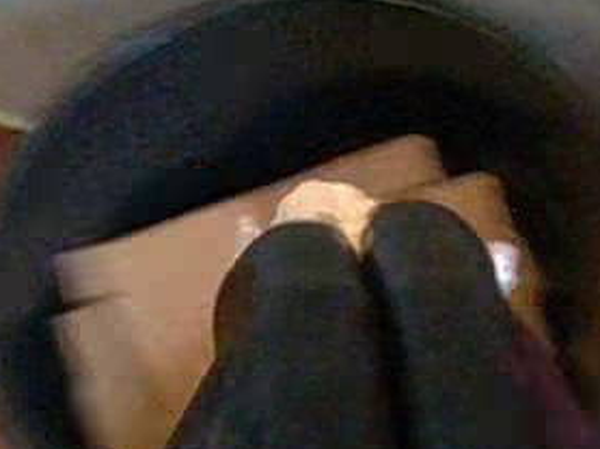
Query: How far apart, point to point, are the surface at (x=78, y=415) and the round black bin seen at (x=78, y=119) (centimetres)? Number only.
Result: 13.1
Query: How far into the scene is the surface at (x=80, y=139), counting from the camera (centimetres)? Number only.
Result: 39.9
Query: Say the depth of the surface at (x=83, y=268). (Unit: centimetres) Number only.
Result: 42.3
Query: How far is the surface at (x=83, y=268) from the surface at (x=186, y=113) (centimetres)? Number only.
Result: 9.0
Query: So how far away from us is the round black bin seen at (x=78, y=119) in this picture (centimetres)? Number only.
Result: 39.2
